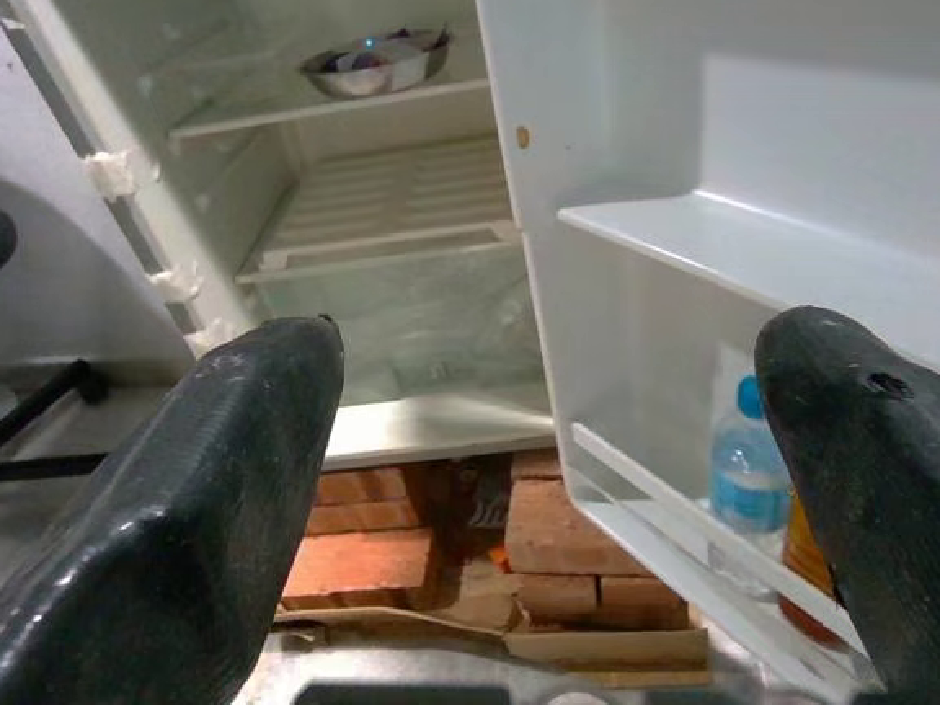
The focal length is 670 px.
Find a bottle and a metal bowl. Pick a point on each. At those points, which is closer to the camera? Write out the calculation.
Bottle: at (749, 475), depth ≈ 48.0 cm
Metal bowl: at (420, 51), depth ≈ 63.5 cm
Comparison: 48.0 < 63.5
Closer: bottle
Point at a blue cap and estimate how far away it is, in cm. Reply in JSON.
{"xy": [746, 410], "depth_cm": 45.6}
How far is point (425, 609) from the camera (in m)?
0.90
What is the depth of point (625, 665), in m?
0.83
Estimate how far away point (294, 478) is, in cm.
8.2
